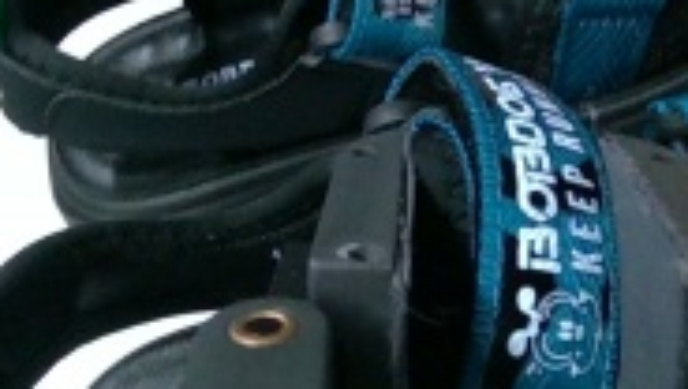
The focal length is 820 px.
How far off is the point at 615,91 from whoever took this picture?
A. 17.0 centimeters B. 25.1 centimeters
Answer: A
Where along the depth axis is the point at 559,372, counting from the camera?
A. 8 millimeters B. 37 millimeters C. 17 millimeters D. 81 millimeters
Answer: D
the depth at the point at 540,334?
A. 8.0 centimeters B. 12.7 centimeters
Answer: A
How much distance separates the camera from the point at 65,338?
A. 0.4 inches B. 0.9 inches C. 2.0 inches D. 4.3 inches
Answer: D
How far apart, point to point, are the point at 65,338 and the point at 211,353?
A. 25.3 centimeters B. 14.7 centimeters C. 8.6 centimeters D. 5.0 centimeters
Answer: D
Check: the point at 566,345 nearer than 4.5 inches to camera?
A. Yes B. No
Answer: A
